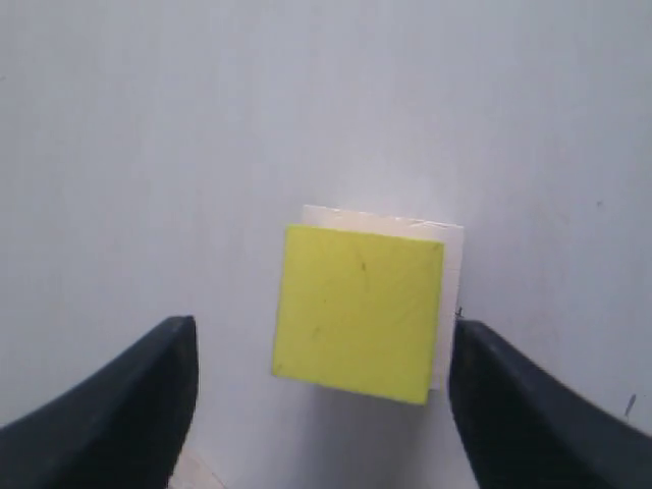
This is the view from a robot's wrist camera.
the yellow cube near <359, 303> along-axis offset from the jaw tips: 2.5 in
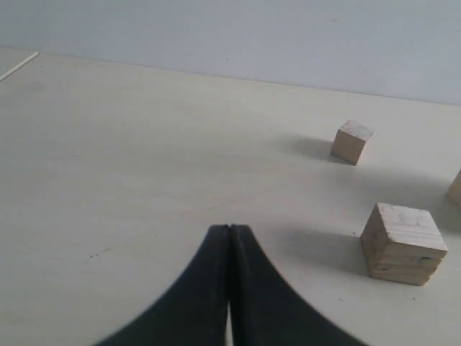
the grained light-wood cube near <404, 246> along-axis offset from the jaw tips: 6.1 in
